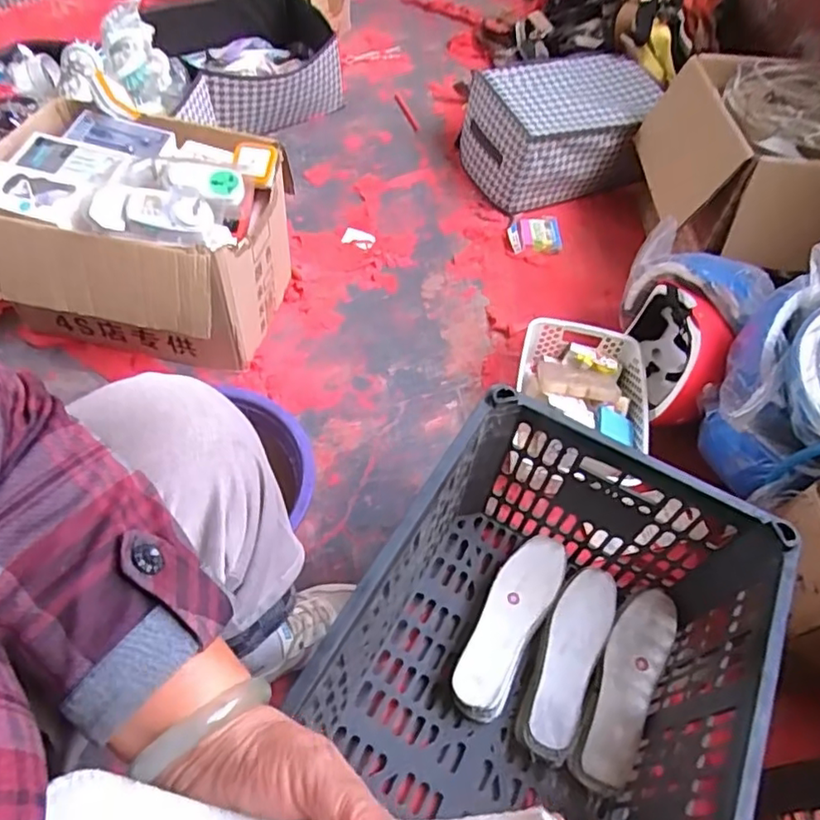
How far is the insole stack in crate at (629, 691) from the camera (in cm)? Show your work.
Opposite edges: (660, 590), (594, 792)
Real size ≈ 25.2 cm
Apparent size = √((660 - 594)² + (792 - 590)²) = 213 px
Focal length ≈ 610 px
Distance = focal length × real size / apparent size = 610 × 25.2 / 213 = 72.2 cm
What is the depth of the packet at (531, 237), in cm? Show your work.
Opposite edges: (506, 234), (560, 234)
Real size ≈ 11.5 cm
Apparent size = 560 - 506 = 54 px
Distance = focal length × real size / apparent size = 610 × 11.5 / 54 = 129.9 cm
